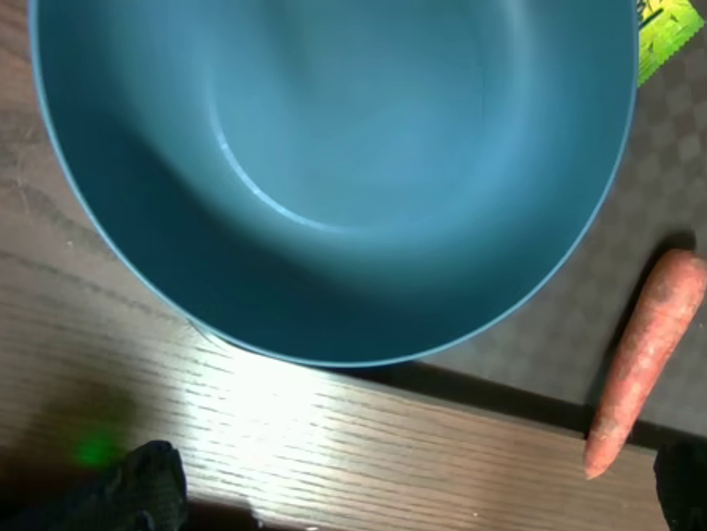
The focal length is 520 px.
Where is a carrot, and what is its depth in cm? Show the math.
Position in the image: (674, 287)
Edge pixels: (583, 457), (694, 254)
Apparent size = sqrt((694 - 583)^2 + (457 - 254)^2) = 231 px
Physical size ≈ 12.5 cm
Depth = focal length * physical size / apparent size = 520 * 12.5 / 231 = 28.1 cm
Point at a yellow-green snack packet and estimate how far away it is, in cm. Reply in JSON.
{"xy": [671, 22], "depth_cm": 22.7}
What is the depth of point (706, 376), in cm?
31.7
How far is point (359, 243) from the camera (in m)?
0.234
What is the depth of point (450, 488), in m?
0.310
